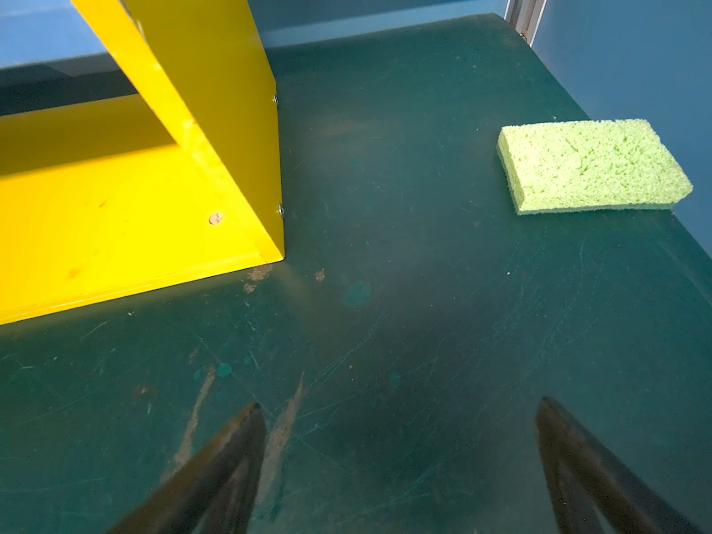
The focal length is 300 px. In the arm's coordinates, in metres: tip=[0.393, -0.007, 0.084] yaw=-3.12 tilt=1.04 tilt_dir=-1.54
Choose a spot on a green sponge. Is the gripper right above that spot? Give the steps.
Green sponge: at (583, 165)
Spot straight below the gripper: (393, 431)
Error right in the picture ≈ 0.142 m
Error up in the picture ≈ 0.157 m
Picture right, in the arm's axes = (cos(yaw), sin(yaw)) = (cos(-3.12), sin(-3.12)) = (-1.000, -0.022)
Picture up, in the arm's axes = (-sin(yaw), cos(yaw)) = (0.022, -1.000)
Move = error right × picture right + error up × picture up = 0.142 × (-1.000, -0.022) + 0.157 × (0.022, -1.000) = (-0.139, -0.160) m
Target = tip + move = (0.393, -0.007) + (-0.139, -0.160) = (0.254, -0.167) m
Length of the move = √((-0.139)² + (-0.160)²) = 0.212 m
Lined up (within 0.02 m)? 0.212 ≥ 0.02, so no
